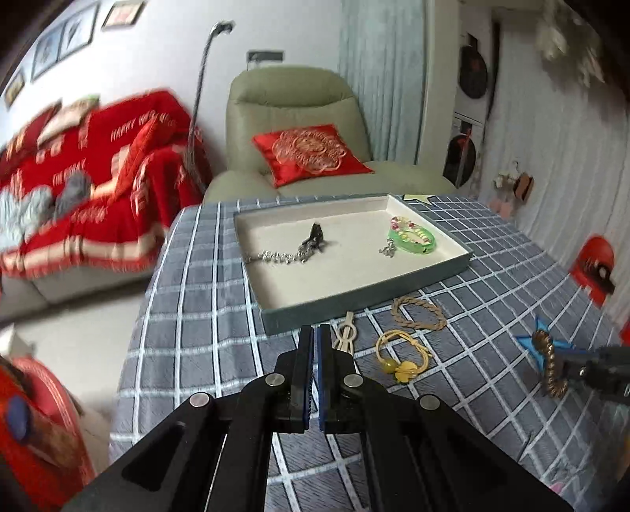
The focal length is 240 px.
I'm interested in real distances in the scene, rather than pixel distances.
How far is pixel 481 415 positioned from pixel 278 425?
0.638 ft

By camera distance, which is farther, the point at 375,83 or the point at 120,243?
the point at 375,83

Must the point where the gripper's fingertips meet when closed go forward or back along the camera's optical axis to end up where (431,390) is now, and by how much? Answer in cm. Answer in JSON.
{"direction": "forward", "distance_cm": 4.4}

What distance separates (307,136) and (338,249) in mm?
840

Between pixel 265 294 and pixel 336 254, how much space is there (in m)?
0.113

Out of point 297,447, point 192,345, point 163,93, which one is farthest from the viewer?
point 163,93

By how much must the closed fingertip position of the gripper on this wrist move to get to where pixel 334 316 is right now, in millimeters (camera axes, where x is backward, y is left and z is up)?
(-105, -17, -11)

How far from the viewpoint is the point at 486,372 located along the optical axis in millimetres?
182

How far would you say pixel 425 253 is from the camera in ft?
1.093

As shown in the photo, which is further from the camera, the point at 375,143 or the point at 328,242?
the point at 375,143

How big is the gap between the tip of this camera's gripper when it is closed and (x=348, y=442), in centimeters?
9.4

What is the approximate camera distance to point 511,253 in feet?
1.190

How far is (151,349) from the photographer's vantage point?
0.186 metres

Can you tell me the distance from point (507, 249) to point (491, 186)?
217.0cm

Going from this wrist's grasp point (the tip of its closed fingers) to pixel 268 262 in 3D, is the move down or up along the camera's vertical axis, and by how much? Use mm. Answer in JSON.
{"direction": "up", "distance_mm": 43}

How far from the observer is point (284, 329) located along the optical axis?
0.717 feet

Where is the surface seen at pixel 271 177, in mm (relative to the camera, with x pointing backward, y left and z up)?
(-1002, 205, 406)

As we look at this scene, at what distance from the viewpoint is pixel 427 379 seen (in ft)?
0.603

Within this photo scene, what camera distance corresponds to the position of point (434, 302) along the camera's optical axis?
0.260m

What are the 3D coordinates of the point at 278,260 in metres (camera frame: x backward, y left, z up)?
(-0.301, 0.049, 0.011)

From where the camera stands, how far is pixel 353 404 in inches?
2.81

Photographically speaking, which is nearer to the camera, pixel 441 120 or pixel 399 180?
pixel 399 180

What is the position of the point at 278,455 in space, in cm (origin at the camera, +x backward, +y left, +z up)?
(-13.4, 2.8, -13.1)

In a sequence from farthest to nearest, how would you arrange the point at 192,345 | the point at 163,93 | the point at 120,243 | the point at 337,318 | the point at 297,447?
1. the point at 163,93
2. the point at 120,243
3. the point at 337,318
4. the point at 192,345
5. the point at 297,447

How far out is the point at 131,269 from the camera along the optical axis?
732 millimetres

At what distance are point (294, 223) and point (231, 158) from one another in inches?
35.85

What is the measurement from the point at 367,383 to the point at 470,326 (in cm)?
22.0
